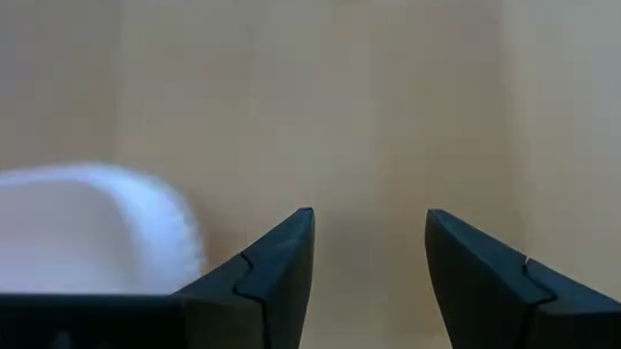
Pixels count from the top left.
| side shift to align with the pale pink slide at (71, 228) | Left by 9.8 cm |
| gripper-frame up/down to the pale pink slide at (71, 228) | Down by 0.8 cm |
